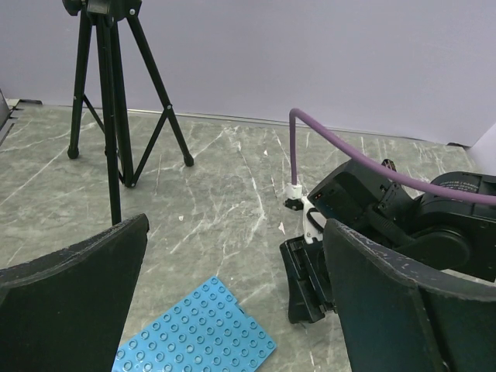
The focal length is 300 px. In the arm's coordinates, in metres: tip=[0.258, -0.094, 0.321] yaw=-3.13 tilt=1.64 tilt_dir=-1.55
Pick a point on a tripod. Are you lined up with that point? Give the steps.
Tripod: at (101, 15)
Going straight down, the gripper lands: below the image
Error right in the image ~ -0.143 m
Error up in the image ~ 0.240 m
Image right, in the arm's axes = (cos(yaw), sin(yaw)) = (cos(-3.13), sin(-3.13)) = (-1.000, -0.012)
Image up, in the arm's axes = (-sin(yaw), cos(yaw)) = (0.012, -1.000)
Move = error right * image right + error up * image up = -0.143 * (-1.000, -0.012) + 0.240 * (0.012, -1.000) = (0.146, -0.238) m
Goal = tip + move = (0.258, -0.094) + (0.146, -0.238) = (0.404, -0.332) m
Length of the move = sqrt(0.146**2 + (-0.238)**2) = 0.279 m
Lined up (within 0.02 m)? 0.279 >= 0.02, so no
